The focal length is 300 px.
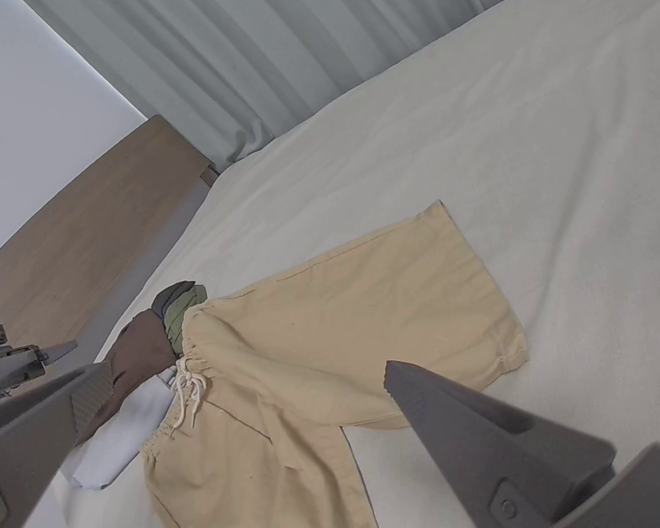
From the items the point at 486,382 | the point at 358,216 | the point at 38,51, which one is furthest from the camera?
the point at 38,51

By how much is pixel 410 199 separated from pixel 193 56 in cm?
116.7

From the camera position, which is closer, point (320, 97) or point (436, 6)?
point (436, 6)

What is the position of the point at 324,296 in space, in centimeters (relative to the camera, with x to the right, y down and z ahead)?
(-0.6, 4.2, 39.4)

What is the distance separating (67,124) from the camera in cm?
85.4

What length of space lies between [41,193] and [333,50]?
1279 mm

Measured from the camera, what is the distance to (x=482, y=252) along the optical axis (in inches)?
12.16

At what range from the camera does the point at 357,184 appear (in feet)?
1.811

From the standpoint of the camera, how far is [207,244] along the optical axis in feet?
2.702

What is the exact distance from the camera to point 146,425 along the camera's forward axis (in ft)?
1.340

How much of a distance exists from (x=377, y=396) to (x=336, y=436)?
5.9 centimetres

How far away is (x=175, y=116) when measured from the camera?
1.144 meters

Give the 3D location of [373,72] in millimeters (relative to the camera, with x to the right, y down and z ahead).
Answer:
(199, -696, 988)

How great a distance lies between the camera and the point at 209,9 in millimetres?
817

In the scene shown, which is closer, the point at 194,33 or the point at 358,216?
the point at 358,216

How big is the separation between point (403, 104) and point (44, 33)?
1.731 meters

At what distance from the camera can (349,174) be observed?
0.597m

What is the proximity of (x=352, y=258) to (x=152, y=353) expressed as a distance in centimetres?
42.8

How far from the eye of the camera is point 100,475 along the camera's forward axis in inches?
13.89

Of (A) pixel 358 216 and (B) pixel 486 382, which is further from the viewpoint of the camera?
(A) pixel 358 216

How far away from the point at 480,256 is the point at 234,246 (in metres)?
0.560

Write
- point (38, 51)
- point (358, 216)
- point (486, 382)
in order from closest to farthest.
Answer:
point (486, 382)
point (358, 216)
point (38, 51)

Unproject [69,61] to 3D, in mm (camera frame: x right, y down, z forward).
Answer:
(-1227, -982, 854)
